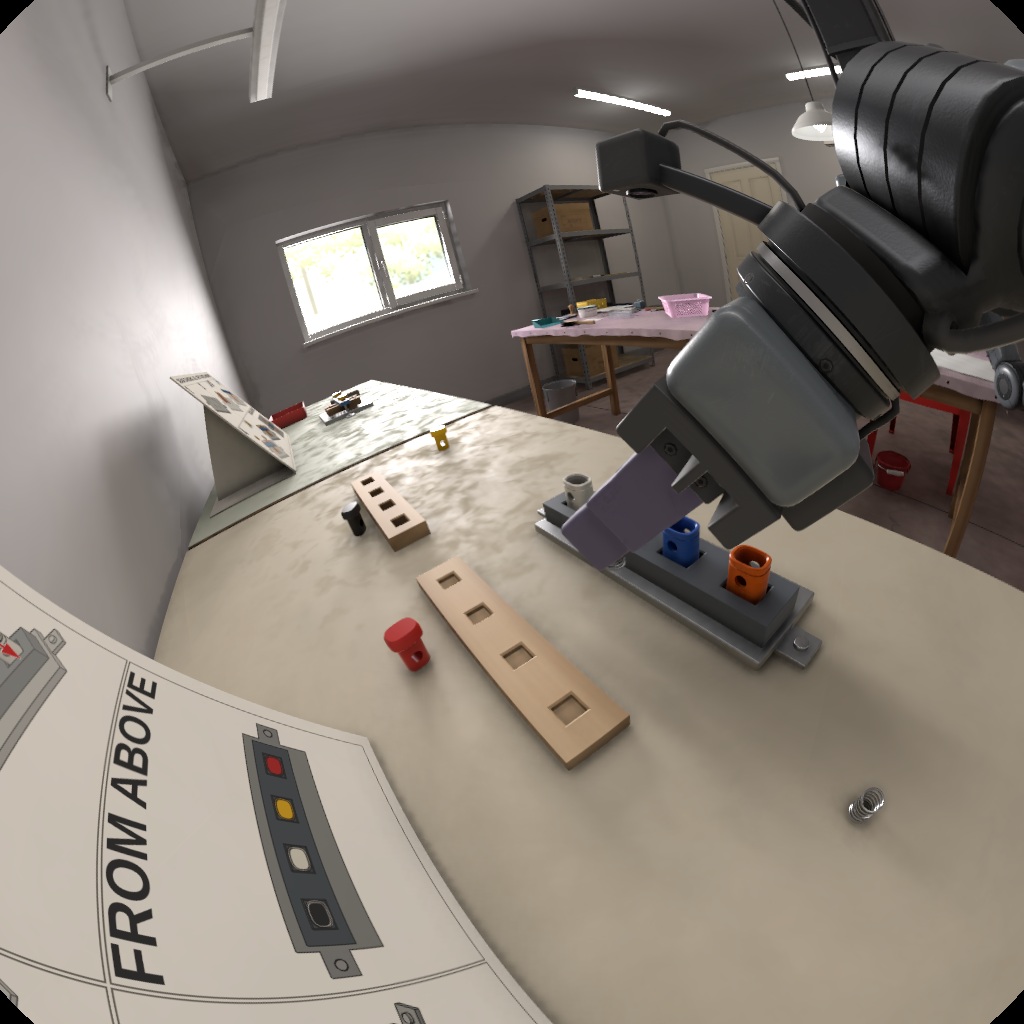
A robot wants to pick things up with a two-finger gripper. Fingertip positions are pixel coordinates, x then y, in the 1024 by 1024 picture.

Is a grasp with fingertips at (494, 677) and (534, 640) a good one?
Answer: No

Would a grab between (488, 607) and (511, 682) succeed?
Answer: No

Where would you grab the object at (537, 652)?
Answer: [[457, 666], [538, 617]]

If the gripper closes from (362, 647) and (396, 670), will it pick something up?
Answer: No

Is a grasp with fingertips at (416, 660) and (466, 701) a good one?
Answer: No

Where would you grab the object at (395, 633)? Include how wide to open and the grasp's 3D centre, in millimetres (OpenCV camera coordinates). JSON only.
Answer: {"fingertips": [[386, 672], [445, 641]], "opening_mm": 44, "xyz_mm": [-62, 94, 257]}

